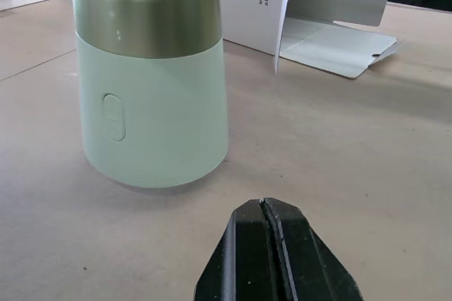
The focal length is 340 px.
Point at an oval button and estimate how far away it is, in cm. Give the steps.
Position in the image: (114, 120)
Opposite edges: (110, 94), (117, 141)
Size in the image = √((117 − 110)² + (141 − 94)²) = 48 px
True size ≈ 2.2 cm
Distance = focal length × true size ÷ size in the image = 340 × 2.2 ÷ 48 = 15.6 cm
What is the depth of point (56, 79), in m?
0.284
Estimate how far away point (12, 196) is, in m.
0.178
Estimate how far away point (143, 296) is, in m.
0.139
